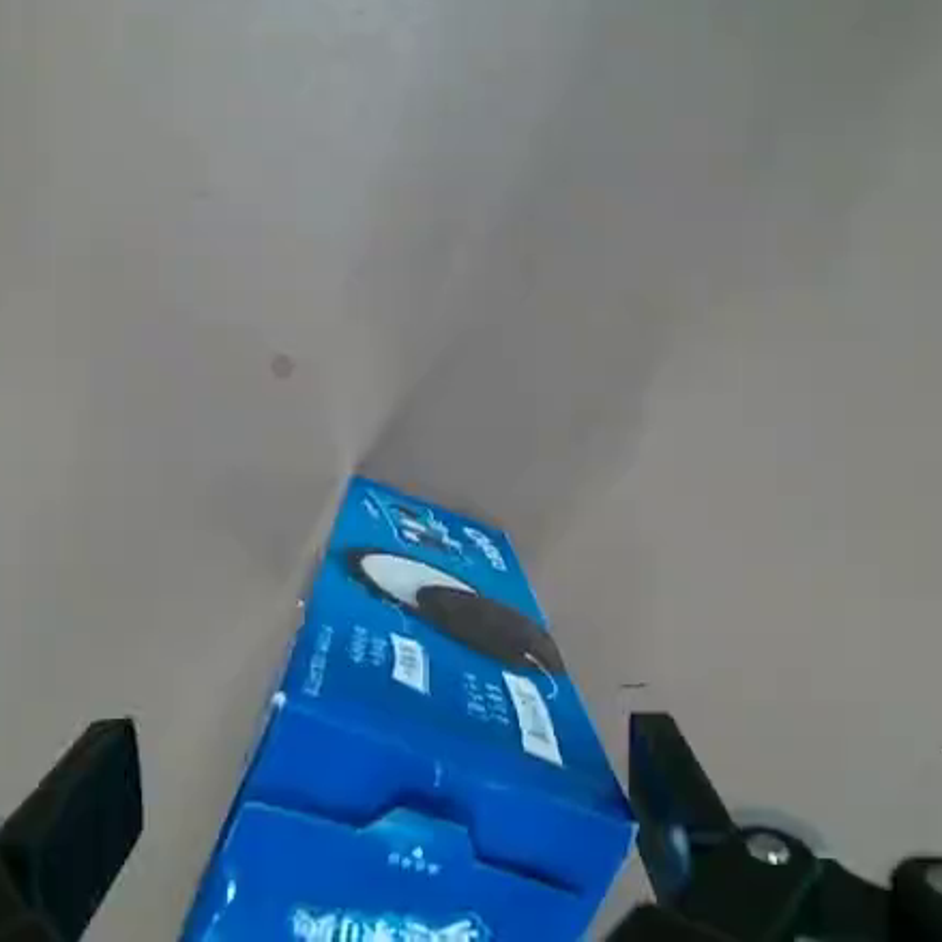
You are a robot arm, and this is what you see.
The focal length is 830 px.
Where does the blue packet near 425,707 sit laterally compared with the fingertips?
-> 7 mm right
